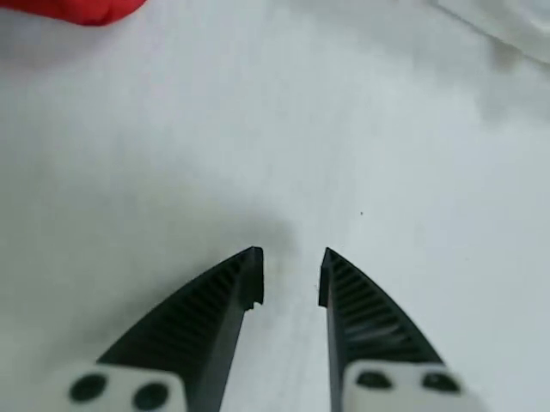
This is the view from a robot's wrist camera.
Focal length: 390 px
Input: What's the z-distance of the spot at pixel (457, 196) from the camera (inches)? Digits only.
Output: 6.3
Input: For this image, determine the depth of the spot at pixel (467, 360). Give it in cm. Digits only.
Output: 15.9
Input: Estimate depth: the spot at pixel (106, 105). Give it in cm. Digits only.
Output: 12.0
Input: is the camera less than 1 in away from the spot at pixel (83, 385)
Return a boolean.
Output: false
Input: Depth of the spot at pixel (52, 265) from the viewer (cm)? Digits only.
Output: 11.4
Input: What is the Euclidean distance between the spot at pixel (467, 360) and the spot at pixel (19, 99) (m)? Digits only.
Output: 0.185
